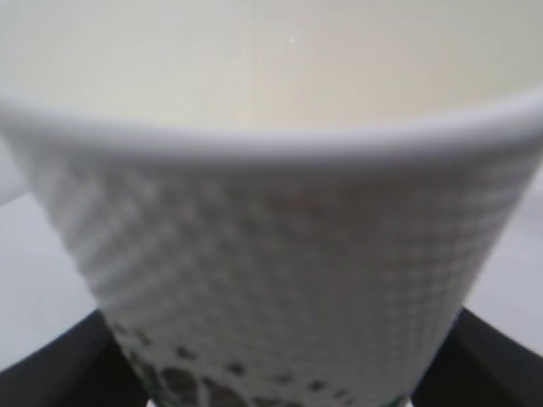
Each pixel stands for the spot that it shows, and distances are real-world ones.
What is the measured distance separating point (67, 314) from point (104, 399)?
0.31 meters

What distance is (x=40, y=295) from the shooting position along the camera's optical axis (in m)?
0.37

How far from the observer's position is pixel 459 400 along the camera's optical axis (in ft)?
0.26

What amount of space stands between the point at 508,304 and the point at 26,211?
18.63 inches

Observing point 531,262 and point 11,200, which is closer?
point 531,262

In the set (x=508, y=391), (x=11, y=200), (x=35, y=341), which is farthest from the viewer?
(x=11, y=200)

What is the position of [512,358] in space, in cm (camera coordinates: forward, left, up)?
(7.4, -4.0, -2.6)

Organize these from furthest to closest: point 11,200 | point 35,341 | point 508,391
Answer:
point 11,200 > point 35,341 > point 508,391

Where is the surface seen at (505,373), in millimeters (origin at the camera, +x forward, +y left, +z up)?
(71, -37, -27)

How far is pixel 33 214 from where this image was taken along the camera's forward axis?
468 mm

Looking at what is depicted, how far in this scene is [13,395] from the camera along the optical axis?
6.6cm

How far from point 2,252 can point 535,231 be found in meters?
0.51

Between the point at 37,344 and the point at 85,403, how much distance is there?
0.30 meters

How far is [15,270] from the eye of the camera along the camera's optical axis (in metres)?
0.40

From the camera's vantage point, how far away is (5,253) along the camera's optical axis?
0.41 m

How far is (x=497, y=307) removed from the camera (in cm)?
35.1

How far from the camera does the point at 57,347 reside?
0.08 meters

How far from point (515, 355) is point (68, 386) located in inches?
2.86

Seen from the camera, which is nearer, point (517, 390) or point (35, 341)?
point (517, 390)

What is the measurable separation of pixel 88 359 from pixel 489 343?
0.227 ft

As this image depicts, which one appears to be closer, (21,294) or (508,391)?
(508,391)

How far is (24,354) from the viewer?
32.3cm

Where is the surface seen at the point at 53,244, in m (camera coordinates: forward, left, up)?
(0.426, 0.211, -0.040)
